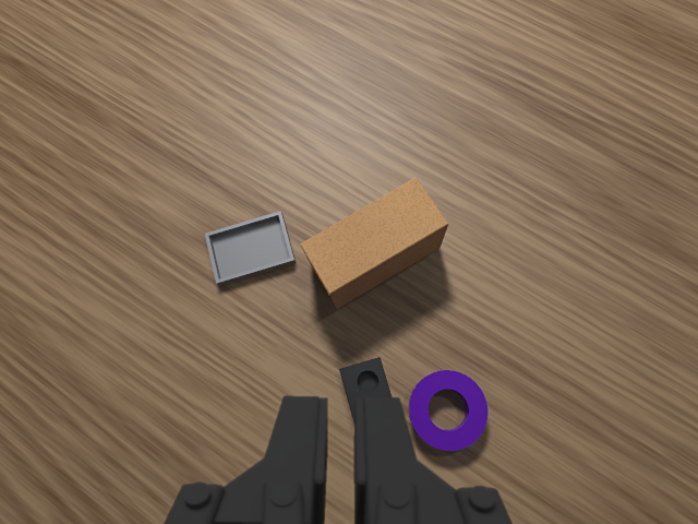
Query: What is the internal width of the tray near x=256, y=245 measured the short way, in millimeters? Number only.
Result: 42
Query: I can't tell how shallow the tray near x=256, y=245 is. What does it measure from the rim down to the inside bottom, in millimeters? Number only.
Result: 8
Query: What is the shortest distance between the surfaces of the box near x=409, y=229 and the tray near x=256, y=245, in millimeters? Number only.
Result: 14
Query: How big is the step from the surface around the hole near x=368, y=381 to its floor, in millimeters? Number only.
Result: 9
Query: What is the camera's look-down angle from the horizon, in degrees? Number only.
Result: 75
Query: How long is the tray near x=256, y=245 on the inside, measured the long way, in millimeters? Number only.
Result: 66
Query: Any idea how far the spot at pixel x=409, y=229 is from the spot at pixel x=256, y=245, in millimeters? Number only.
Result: 150
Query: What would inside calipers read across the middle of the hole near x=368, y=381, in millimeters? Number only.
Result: 18
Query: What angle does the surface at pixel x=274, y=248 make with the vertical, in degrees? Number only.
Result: 90
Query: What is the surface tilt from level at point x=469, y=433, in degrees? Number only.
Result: 0
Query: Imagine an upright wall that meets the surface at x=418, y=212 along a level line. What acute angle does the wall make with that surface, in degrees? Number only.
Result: 90
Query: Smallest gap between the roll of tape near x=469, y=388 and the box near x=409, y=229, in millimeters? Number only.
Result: 88
